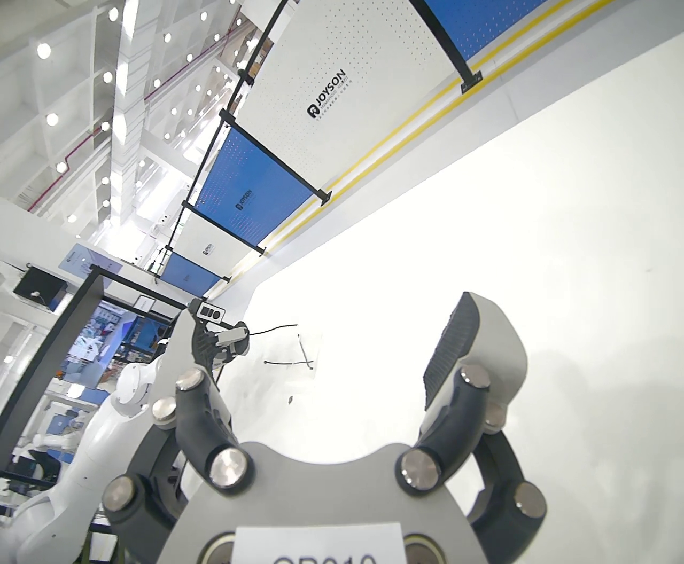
[INFO] the point at (242,57) depth (from camera): 4.49m
[INFO] distance camera to the point at (374,204): 1.56m
[INFO] distance camera to the point at (188,228): 2.92m
[INFO] the point at (164,34) depth (from camera): 3.19m
